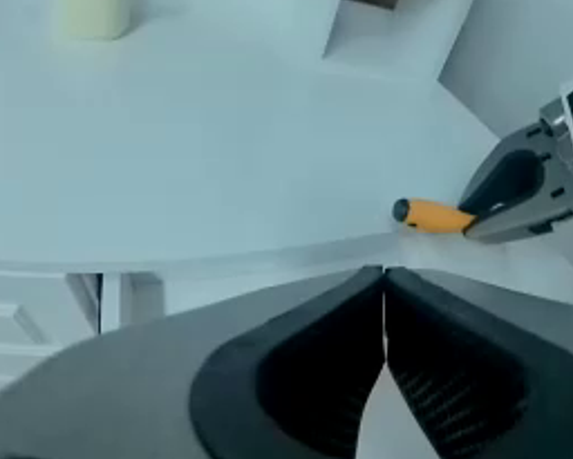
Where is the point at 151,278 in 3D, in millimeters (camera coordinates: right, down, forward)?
(-148, 58, 397)

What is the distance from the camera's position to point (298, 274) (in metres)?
0.453

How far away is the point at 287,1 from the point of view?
0.623m

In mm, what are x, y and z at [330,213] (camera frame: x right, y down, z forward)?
(43, -15, 347)

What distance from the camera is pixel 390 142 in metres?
0.447

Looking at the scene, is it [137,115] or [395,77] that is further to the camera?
[395,77]

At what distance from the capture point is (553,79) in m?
0.619

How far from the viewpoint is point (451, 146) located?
0.471 m

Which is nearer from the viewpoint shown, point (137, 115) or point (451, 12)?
point (137, 115)

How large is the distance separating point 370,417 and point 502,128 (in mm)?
852

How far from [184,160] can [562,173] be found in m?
0.352

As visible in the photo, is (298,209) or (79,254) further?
(298,209)

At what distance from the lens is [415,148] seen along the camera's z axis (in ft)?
1.468

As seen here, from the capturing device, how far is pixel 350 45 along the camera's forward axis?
2.041 ft

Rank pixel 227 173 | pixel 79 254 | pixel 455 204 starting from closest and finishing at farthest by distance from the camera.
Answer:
1. pixel 79 254
2. pixel 227 173
3. pixel 455 204

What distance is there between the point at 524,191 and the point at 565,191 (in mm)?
71

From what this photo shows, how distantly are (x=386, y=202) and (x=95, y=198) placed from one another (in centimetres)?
28.7

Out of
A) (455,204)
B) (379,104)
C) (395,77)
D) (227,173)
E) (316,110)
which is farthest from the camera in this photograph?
(395,77)

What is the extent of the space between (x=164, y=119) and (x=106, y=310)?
0.685 feet

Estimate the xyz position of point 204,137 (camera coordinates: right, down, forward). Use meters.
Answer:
(-0.094, -0.098, 0.380)

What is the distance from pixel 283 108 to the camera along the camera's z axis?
1.458 feet

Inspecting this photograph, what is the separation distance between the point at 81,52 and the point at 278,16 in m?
0.411

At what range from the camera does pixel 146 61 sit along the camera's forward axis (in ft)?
1.471
